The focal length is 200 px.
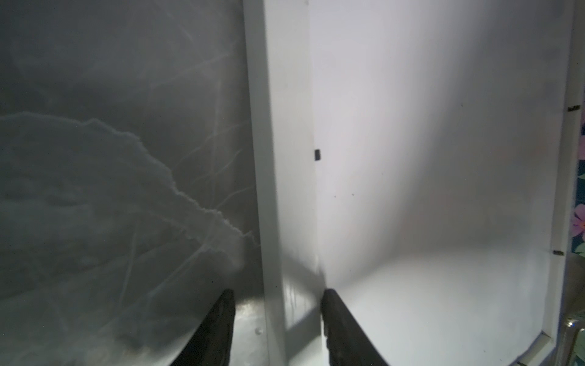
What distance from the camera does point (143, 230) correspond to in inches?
3.15

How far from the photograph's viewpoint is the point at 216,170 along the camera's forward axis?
89 mm

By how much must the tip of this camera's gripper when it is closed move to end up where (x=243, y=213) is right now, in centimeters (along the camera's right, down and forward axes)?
(-1.7, -3.9, 0.2)

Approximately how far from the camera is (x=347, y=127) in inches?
3.44

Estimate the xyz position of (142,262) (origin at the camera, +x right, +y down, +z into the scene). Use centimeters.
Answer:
(-5.6, 2.9, 8.1)

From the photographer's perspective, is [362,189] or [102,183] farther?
[362,189]

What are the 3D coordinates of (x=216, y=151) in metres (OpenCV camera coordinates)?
(-0.028, -0.014, 0.088)

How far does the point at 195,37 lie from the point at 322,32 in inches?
1.97

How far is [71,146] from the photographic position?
69 mm

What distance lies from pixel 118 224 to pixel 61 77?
4.9 cm

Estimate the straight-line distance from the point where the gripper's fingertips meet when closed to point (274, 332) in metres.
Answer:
0.016

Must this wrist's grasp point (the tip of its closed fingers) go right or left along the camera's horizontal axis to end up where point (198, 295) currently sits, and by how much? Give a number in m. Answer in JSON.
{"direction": "left", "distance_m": 0.036}

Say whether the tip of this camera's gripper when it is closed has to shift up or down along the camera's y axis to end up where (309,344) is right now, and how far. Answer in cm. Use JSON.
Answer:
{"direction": "down", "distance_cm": 2.0}

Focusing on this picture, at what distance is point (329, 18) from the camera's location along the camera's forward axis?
8.0 cm

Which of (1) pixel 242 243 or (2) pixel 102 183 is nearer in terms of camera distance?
(2) pixel 102 183

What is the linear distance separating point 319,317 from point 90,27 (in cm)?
14.1

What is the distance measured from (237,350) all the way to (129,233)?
0.185 ft

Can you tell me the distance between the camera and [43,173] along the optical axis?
0.220ft

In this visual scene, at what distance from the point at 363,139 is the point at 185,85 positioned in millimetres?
77

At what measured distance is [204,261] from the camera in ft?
0.298

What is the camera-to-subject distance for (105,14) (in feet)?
0.227

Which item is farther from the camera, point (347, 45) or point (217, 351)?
point (347, 45)

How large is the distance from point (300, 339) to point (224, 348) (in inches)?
1.89

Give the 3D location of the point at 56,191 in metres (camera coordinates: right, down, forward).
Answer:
(-0.077, 0.002, 0.069)

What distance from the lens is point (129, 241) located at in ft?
0.258
